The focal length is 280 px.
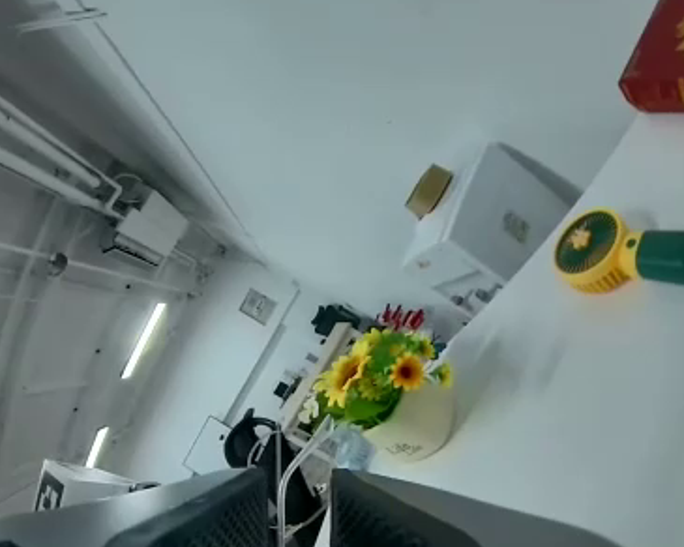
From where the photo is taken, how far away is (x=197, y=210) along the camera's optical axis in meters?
3.257

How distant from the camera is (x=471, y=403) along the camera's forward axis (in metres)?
0.316

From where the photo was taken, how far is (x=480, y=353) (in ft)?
1.202

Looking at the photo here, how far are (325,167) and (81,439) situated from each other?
570.5 cm

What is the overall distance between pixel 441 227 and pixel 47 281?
3.433m

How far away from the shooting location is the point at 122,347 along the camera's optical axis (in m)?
3.559

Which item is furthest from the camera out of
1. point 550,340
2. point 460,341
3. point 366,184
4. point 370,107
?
point 366,184

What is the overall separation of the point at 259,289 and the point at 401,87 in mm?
4658

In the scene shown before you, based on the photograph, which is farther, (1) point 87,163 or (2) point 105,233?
(2) point 105,233

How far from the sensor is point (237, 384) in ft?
14.981

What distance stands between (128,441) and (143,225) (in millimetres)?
4663

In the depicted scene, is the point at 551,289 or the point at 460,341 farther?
the point at 460,341

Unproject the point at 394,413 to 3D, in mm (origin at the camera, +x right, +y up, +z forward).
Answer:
(67, -165, 314)

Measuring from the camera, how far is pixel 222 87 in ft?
3.076

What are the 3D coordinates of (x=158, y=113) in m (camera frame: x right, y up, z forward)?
(-0.967, 0.939, 1.323)

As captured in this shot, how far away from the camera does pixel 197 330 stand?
4.653 m

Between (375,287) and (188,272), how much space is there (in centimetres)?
337.7

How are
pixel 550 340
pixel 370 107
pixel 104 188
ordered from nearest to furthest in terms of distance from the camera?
pixel 550 340 < pixel 370 107 < pixel 104 188

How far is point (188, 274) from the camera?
14.277ft

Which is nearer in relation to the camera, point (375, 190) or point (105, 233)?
point (375, 190)

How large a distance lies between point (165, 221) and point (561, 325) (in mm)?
3348

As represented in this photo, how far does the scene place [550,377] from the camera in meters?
0.231

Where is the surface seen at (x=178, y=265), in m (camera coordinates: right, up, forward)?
(-2.500, 0.206, 3.985)
